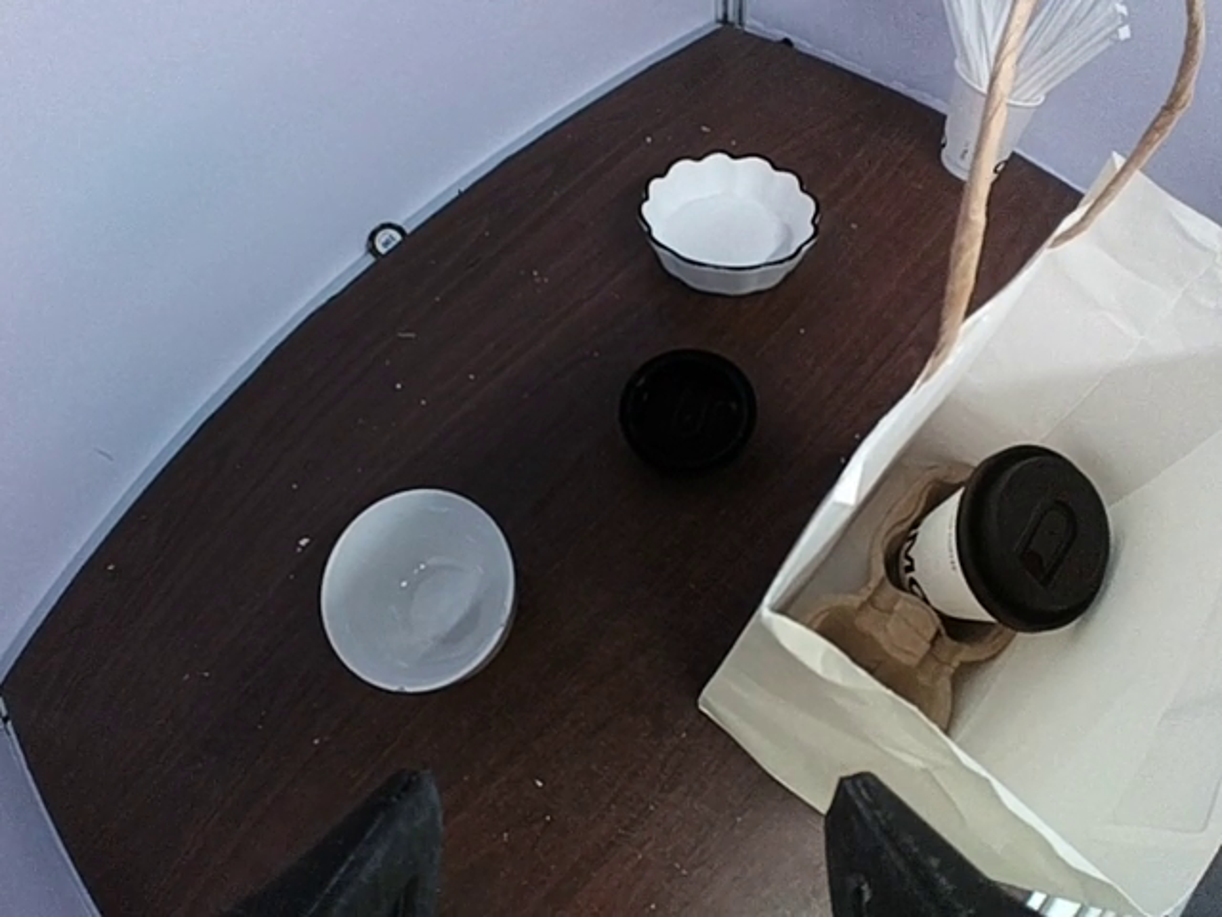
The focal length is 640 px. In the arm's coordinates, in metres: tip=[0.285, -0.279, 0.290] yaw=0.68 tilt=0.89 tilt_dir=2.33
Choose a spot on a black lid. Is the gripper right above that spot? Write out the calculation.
Black lid: pixel (690, 402)
Going straight down, the gripper lands at: (678, 787)
Error right in the image ~ 0.013 m
Error up in the image ~ 0.245 m
Image right, in the arm's axes = (cos(yaw), sin(yaw)) = (cos(0.68), sin(0.68)) = (0.778, 0.629)
Image up, in the arm's axes = (-sin(yaw), cos(yaw)) = (-0.629, 0.778)
Move = error right * image right + error up * image up = 0.013 * (0.778, 0.629) + 0.245 * (-0.629, 0.778) = (-0.144, 0.199) m
Target = tip + move = (0.285, -0.279) + (-0.144, 0.199) = (0.141, -0.080) m
Distance to move = sqrt((-0.144)**2 + 0.199**2) = 0.246 m
Lined up (within 0.02 m)? 0.246 >= 0.02, so no
